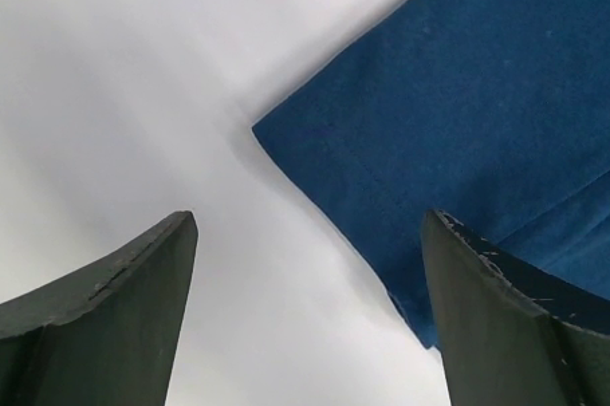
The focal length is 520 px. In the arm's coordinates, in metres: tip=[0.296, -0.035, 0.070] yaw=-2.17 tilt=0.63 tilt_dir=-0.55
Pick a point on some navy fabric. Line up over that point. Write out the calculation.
Navy fabric: pixel (544, 98)
Where the gripper would land: (315, 181)
Offset right in the picture ≈ 0.083 m
Offset up in the picture ≈ 0.030 m
Picture right, in the arm's axes = (cos(yaw), sin(yaw)) = (cos(-2.17), sin(-2.17)) = (-0.564, -0.826)
Picture up, in the arm's axes = (-sin(yaw), cos(yaw)) = (0.826, -0.564)
Move = offset right · picture right + offset up · picture up = 0.083 · (-0.564, -0.826) + 0.030 · (0.826, -0.564) = (-0.022, -0.085) m
Target = tip + move = (0.296, -0.035) + (-0.022, -0.085) = (0.274, -0.120) m
Length of the move = √((-0.022)² + (-0.085)²) = 0.088 m
Lined up before the move (within 0.02 m)? 0.088 ≥ 0.02, so no
